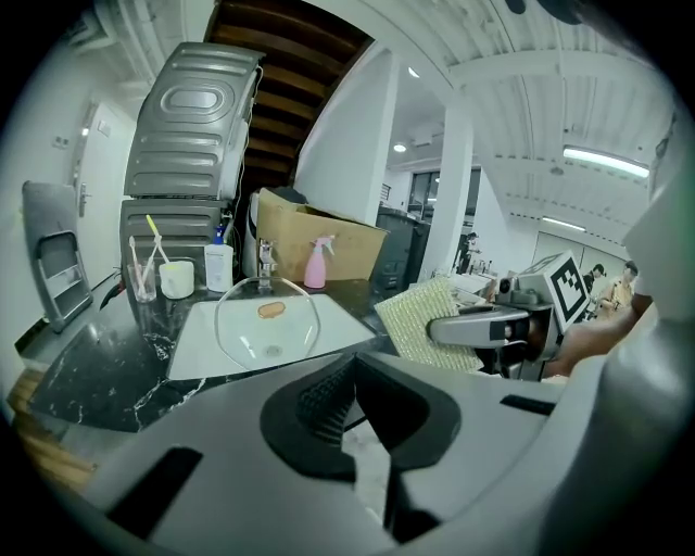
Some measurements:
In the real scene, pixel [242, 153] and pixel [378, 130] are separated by 88.5 cm, point to point.
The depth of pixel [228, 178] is 60.4 cm.
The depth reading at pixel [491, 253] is 434.0 cm.
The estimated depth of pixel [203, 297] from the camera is 38.8 cm.
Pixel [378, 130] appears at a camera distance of 89.1 cm.
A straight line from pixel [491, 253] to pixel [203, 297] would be 642.7 cm long.
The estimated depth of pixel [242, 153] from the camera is 75.0 cm.
